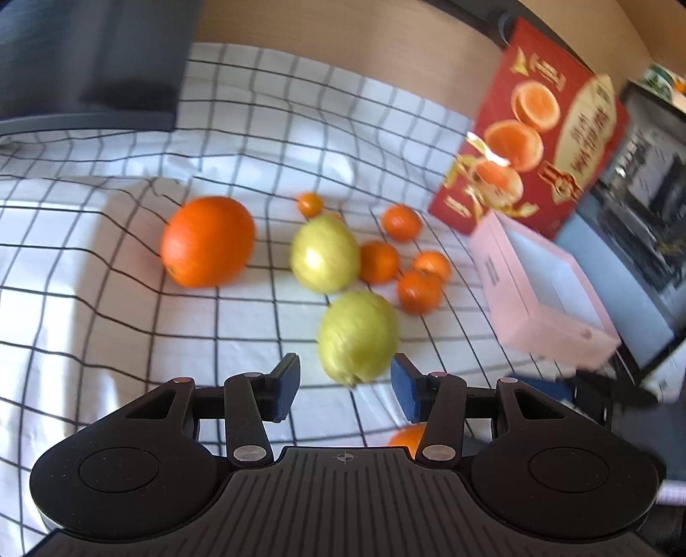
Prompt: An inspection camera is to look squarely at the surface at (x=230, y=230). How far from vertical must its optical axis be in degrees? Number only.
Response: 46

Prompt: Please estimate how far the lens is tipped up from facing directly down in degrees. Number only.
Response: 50

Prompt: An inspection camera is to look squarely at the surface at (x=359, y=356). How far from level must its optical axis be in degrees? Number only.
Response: 40

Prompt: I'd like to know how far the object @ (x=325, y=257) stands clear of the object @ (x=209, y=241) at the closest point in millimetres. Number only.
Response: 32

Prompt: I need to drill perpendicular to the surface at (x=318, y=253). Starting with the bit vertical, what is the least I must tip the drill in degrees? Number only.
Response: 52

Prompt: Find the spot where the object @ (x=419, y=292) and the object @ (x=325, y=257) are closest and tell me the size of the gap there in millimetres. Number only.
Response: 50

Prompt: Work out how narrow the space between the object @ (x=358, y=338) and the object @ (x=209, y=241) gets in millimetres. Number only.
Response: 75

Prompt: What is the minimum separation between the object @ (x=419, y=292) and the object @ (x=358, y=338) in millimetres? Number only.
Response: 72

